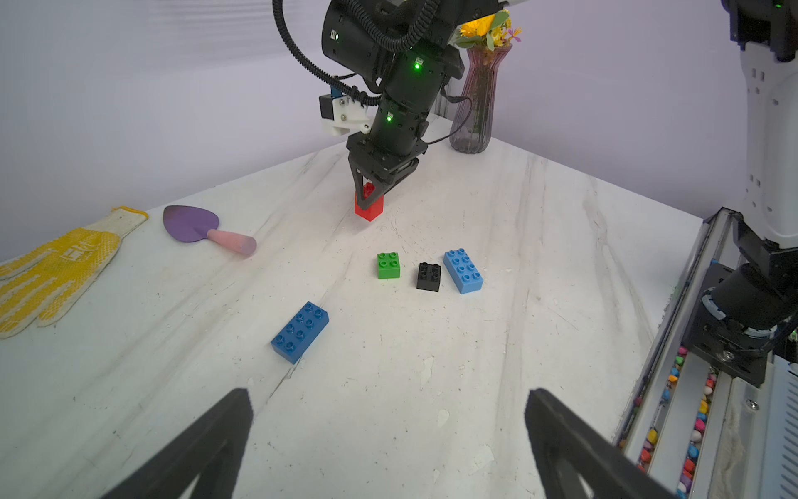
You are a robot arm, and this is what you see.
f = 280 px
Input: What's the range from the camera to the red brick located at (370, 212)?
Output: about 17.1 in
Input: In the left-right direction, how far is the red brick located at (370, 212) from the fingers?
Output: left by 1.5 in
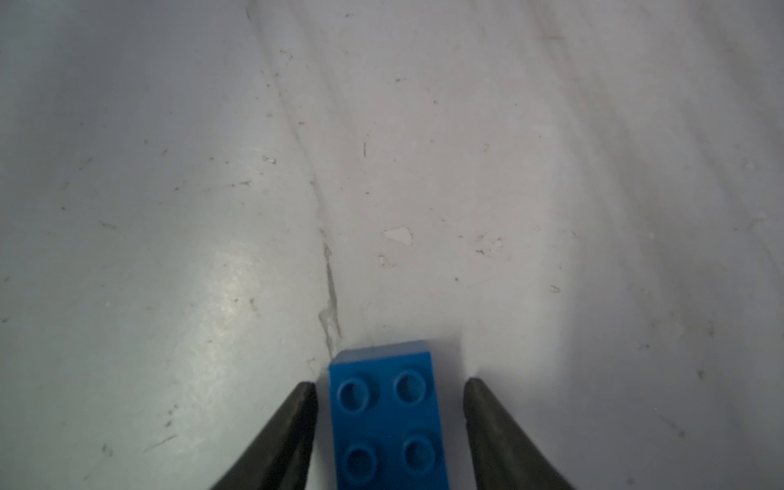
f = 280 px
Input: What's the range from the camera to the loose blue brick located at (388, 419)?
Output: about 3.2 in
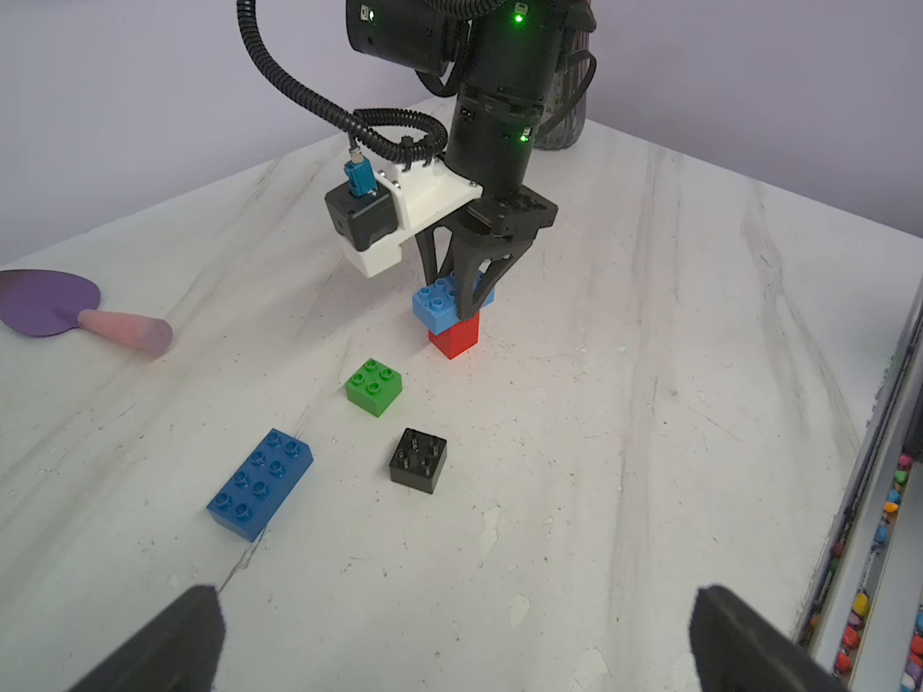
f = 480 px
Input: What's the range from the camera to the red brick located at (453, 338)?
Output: about 16.1 in
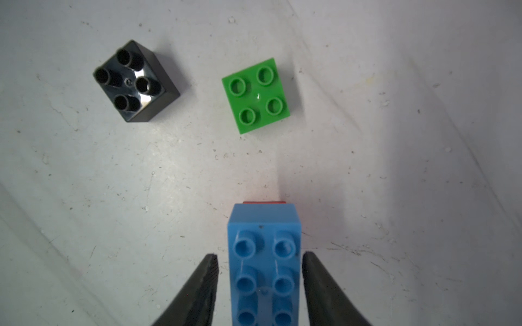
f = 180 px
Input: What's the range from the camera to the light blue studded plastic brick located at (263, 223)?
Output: about 3.3 in
